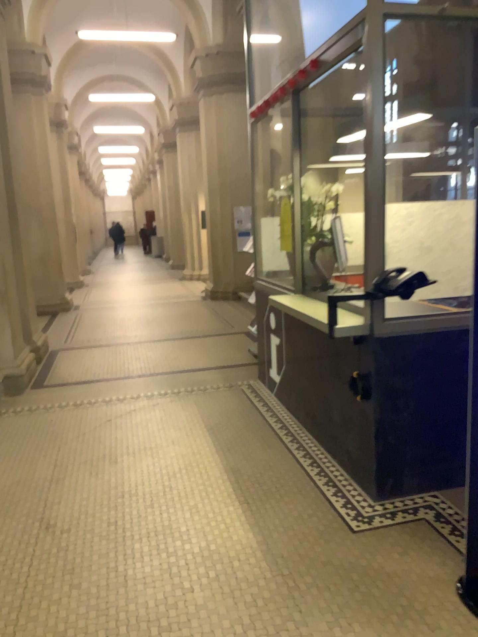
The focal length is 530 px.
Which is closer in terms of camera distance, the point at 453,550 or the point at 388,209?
the point at 453,550

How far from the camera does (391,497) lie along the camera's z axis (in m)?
2.91

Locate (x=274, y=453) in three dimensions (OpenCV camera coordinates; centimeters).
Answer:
(24, 94, 355)

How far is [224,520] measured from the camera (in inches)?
109

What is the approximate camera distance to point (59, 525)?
2783 mm

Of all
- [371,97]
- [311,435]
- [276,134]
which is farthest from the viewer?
[276,134]

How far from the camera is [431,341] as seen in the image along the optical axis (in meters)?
2.83

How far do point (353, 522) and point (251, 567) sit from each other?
0.60m

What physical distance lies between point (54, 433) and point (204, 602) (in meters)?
2.23

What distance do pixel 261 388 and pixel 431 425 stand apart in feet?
7.09

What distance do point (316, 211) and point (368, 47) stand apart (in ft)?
6.22

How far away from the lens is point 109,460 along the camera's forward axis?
3.52m

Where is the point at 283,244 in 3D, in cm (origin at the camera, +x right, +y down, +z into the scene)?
(36, -52, 414)

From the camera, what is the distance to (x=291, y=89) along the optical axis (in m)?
3.65

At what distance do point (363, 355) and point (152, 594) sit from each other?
155 cm

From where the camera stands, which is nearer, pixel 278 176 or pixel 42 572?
pixel 42 572

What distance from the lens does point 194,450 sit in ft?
11.9

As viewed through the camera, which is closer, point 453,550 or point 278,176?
point 453,550

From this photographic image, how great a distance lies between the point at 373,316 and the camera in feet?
8.95

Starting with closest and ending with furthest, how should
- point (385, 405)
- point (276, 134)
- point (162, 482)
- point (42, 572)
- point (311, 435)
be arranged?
point (42, 572) → point (385, 405) → point (162, 482) → point (311, 435) → point (276, 134)

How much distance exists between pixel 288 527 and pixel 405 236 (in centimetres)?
159

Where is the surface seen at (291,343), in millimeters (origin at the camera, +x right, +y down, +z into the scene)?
(416, 249, 4172)

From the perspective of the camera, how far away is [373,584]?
2234 mm
